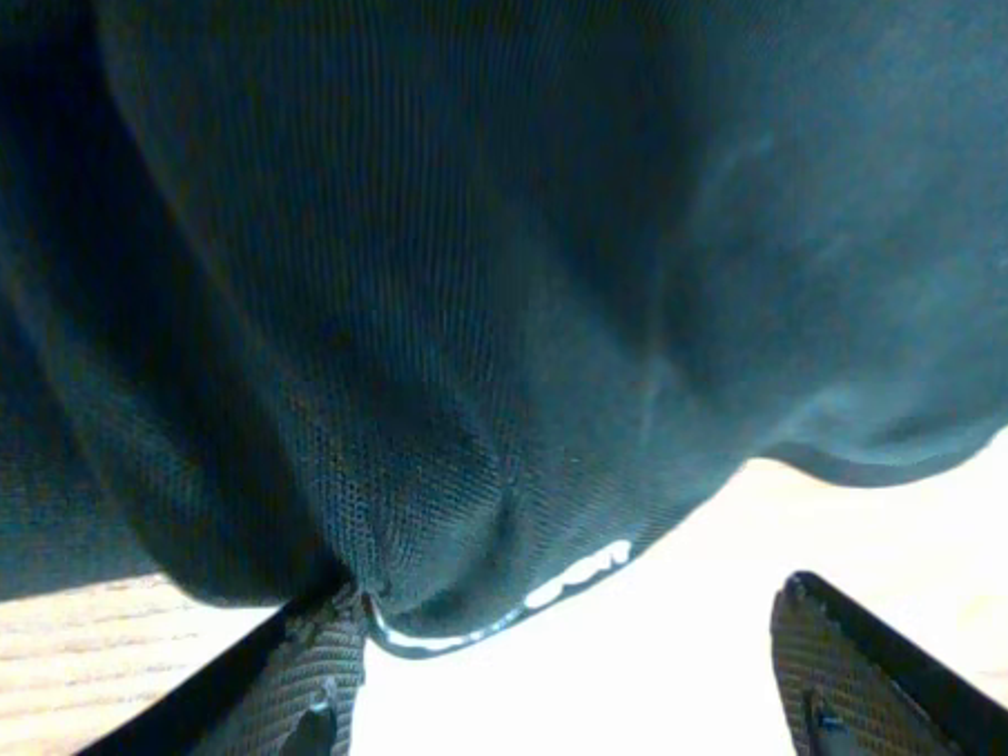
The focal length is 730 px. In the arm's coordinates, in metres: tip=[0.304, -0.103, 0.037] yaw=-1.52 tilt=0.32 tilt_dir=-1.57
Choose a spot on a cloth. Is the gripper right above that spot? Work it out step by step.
Cloth: pixel (378, 253)
Where the gripper would land: (517, 509)
Error right in the picture ≈ -0.017 m
Error up in the picture ≈ 0.041 m
Picture right, in the arm's axes = (cos(yaw), sin(yaw)) = (cos(-1.52), sin(-1.52)) = (0.051, -0.999)
Picture up, in the arm's axes = (-sin(yaw), cos(yaw)) = (0.999, 0.051)
Move = error right · picture right + error up · picture up = -0.017 · (0.051, -0.999) + 0.041 · (0.999, 0.051) = (0.040, 0.019) m
Target = tip + move = (0.304, -0.103) + (0.040, 0.019) = (0.344, -0.084) m
Distance to move = √(0.040² + 0.019²) = 0.044 m
Lined up (within 0.02 m)? 0.044 ≥ 0.02, so no
